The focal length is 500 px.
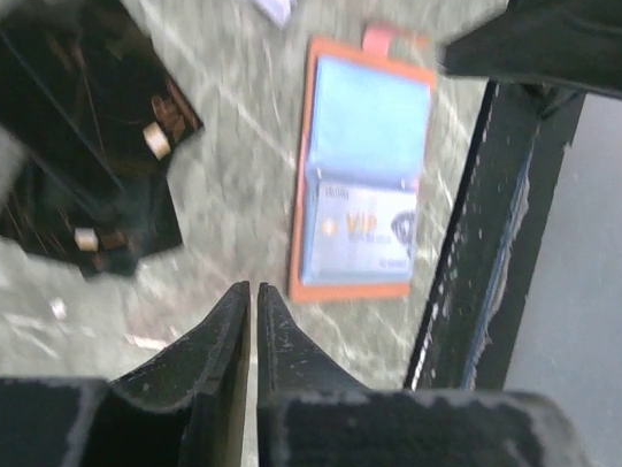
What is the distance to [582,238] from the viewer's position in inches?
20.12

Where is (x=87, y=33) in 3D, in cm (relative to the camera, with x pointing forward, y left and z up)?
(21.5, 10.0, 9.0)

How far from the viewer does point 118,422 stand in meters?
0.03

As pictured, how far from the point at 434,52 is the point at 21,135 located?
277 millimetres

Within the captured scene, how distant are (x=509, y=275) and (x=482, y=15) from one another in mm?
213

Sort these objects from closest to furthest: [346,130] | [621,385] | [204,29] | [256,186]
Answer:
[204,29], [256,186], [346,130], [621,385]

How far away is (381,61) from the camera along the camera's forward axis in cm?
32.6

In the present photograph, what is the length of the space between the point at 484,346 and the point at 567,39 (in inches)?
13.14

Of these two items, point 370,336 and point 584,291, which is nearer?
point 370,336

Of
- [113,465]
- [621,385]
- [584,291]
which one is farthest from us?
[621,385]

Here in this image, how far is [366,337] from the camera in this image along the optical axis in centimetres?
35.1

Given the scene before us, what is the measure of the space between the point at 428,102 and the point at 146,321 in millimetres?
235

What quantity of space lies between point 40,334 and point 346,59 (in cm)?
23.2

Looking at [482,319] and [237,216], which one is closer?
[237,216]

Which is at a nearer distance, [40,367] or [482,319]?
[40,367]

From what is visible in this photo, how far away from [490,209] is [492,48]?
11.54 inches

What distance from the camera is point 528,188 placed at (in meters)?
0.44

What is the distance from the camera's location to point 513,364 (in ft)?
1.51

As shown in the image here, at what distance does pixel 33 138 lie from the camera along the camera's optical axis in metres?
0.21

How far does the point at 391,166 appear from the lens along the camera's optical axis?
33.7cm

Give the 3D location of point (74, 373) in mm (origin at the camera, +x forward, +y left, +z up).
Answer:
(235, 117, -69)

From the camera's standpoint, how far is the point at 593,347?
0.55 m

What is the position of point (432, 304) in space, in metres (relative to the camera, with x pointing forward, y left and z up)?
(0.390, -0.093, -0.054)
